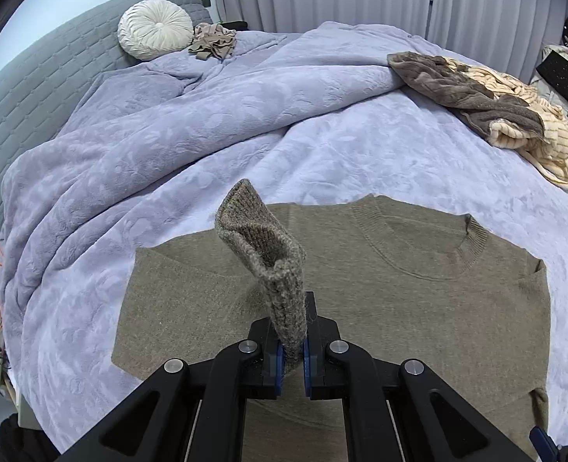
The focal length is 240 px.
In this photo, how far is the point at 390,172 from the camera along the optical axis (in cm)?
30.2

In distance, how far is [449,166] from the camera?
303 mm

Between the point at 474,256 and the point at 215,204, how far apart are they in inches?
13.35

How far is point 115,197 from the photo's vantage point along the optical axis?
0.301m

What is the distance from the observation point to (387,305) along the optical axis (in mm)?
212

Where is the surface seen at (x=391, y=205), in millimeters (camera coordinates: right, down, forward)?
(129, -32, 270)

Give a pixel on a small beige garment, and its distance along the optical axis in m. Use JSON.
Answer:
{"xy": [212, 43], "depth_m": 0.691}

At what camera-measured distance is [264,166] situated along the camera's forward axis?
33.3cm

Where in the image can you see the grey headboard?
[39,68]

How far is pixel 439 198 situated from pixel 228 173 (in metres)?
0.299

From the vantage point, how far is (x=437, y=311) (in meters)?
0.199

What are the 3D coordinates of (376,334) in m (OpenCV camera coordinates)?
(0.085, 0.096, 0.199)

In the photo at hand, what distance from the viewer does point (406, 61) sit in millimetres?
416

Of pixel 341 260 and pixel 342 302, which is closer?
pixel 342 302

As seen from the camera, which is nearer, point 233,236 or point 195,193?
point 233,236

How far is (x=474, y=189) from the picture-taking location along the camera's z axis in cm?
27.5

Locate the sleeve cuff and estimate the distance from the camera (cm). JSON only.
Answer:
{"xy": [260, 239], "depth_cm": 8.4}

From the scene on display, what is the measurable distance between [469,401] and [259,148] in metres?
0.434

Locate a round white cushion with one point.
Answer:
(154, 29)

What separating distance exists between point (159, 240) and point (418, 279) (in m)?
0.315

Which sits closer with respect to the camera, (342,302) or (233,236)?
(233,236)
